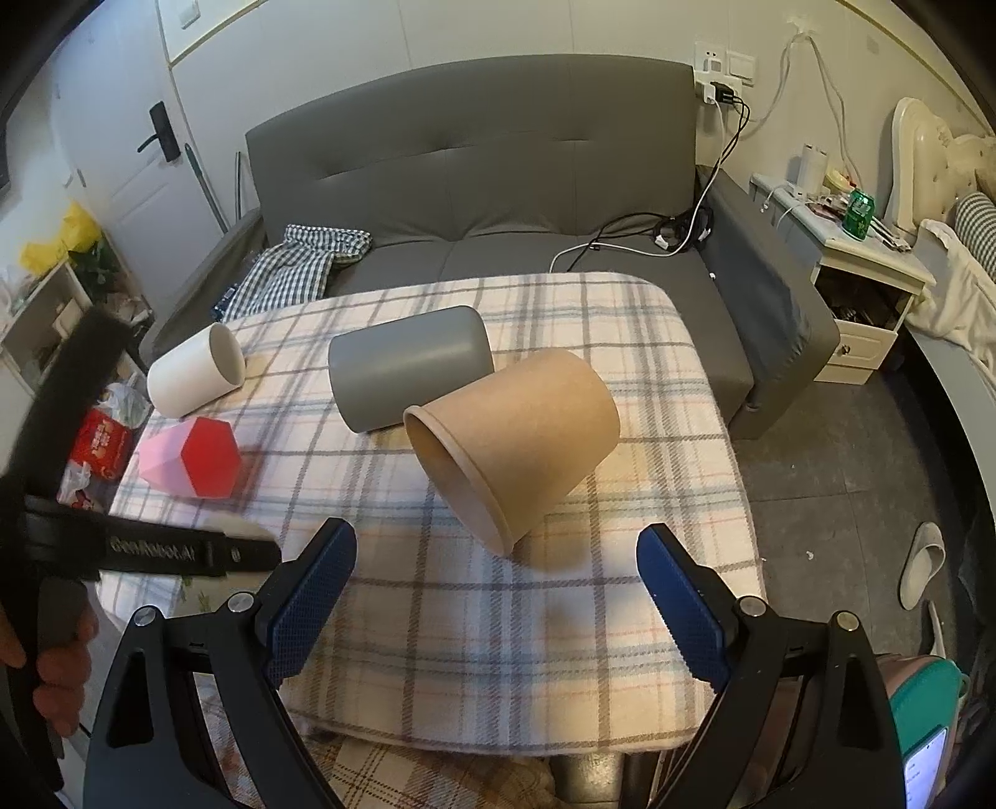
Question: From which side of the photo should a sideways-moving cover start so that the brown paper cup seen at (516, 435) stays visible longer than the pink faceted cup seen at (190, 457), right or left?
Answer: Left

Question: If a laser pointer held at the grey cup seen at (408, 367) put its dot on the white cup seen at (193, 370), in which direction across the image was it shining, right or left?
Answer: Left

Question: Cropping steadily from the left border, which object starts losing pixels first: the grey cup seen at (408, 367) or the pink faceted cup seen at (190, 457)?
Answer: The pink faceted cup

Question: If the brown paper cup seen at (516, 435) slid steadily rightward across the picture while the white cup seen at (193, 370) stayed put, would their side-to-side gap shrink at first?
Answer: No

